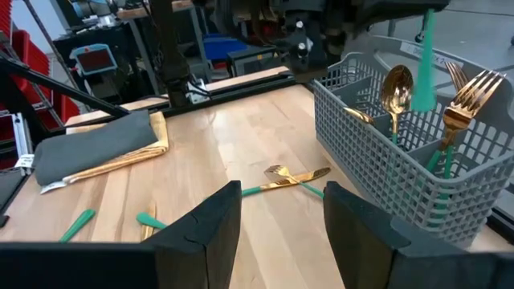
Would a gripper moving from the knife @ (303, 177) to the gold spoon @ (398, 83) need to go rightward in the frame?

yes

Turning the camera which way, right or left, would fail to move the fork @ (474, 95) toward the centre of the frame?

left

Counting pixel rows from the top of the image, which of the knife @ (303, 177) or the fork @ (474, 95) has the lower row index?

the fork

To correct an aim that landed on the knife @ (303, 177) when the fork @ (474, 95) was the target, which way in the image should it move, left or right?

right

